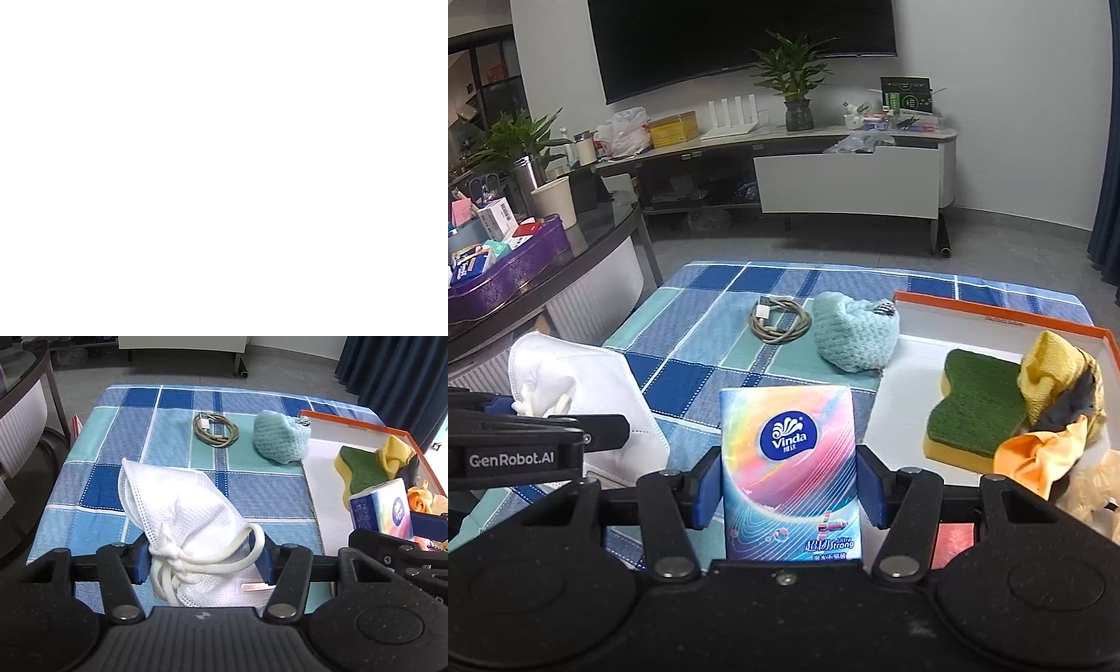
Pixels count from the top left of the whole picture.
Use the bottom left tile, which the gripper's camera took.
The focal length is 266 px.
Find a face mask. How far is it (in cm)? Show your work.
Pixel: (178, 511)
Edge pixels: (144, 533), (263, 530)
Apparent size = √((263 - 144)² + (533 - 530)²) = 119 px
Physical size ≈ 5.5 cm
Distance = focal length · physical size / apparent size = 266 · 5.5 / 119 = 12.3 cm
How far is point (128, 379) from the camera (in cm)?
128.2
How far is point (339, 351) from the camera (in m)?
1.57
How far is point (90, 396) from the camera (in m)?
1.16
